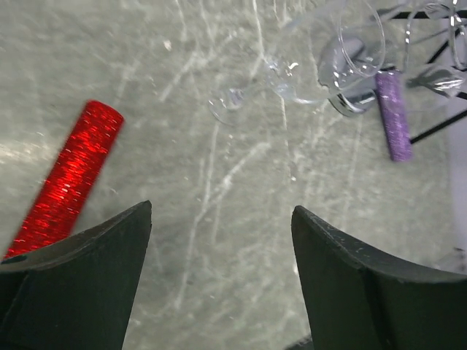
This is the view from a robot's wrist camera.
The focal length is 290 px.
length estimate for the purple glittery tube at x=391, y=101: 18 centimeters.
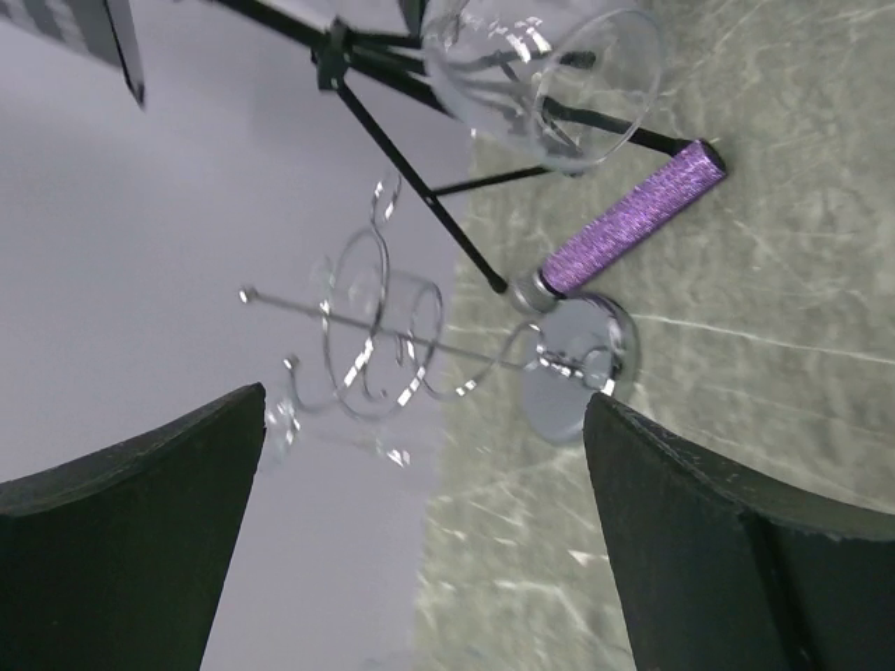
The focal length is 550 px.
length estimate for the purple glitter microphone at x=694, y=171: 23 centimeters.
